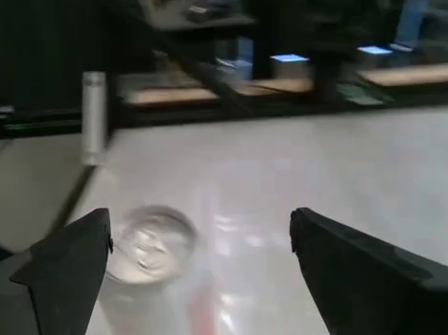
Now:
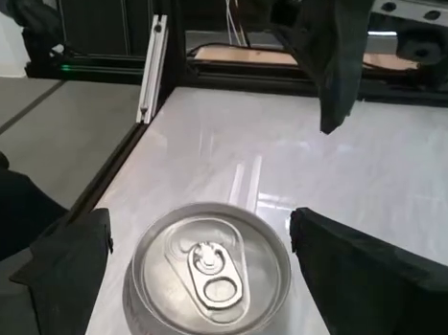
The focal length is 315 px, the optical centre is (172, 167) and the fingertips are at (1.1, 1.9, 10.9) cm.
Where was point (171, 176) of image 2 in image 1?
[128, 209]
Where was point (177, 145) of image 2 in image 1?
[129, 180]
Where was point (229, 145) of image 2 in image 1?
[173, 173]
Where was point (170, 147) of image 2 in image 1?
[122, 184]
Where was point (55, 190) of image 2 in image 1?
[16, 242]
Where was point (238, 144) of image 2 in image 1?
[180, 170]
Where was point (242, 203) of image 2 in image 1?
[198, 226]
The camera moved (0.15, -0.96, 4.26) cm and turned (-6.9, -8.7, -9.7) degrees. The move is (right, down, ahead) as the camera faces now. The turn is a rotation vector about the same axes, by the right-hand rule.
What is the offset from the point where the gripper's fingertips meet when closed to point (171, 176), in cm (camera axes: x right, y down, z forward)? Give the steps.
Match in image 1: (128, 209)
Lens distortion: small
Corrected for the turn = (128, 209) rotated by (6.9, 8.7, 9.7) degrees = (173, 167)
Parallax in y = 167 - 176 = -9 px, too small to triangulate
Estimated depth ~ 32.1 cm
Right of the camera = (x - centre x) * depth / focal length = (171 - 172) * 32.1 / 315 = -0.1 cm
Down from the camera = (y - centre y) * depth / focal length = (176 - 167) * 32.1 / 315 = 0.9 cm
Offset = (right, down, depth) - fingertips = (-0.1, 0.9, 32.1) - (1.1, 1.9, 10.9) = (-1.2, -1.0, 21.2) cm
If I closed now, would that point be between the fingertips? no
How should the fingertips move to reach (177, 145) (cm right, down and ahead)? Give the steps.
Match in image 1: (129, 180)
Lens distortion: small
Corrected for the turn = (129, 180) rotated by (6.9, 8.7, 9.7) degrees = (179, 139)
Parallax in y = 139 - 145 = -6 px, too small to triangulate
Estimated depth ~ 36.0 cm
Right of the camera = (x - centre x) * depth / focal length = (177 - 172) * 36.0 / 315 = 0.6 cm
Down from the camera = (y - centre y) * depth / focal length = (145 - 167) * 36.0 / 315 = -2.5 cm
Offset = (right, down, depth) - fingertips = (0.6, -2.5, 36.0) - (1.1, 1.9, 10.9) = (-0.5, -4.4, 25.1) cm
If I closed now, would that point be between the fingertips? no
